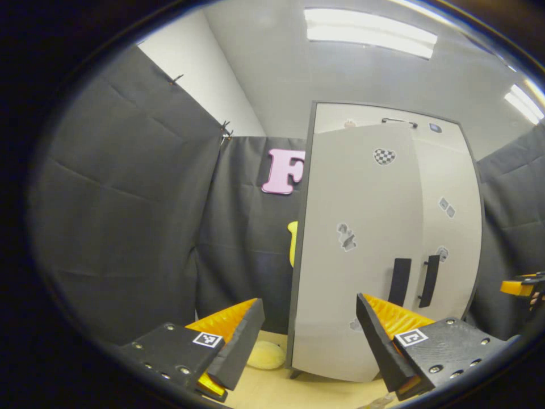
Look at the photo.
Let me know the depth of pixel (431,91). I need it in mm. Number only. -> 1044
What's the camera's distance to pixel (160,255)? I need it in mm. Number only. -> 716
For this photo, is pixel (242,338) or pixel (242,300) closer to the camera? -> pixel (242,338)
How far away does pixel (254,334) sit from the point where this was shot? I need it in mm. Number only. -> 106
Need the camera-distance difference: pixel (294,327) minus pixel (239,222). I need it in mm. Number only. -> -617
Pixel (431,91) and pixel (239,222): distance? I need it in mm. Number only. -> 2499
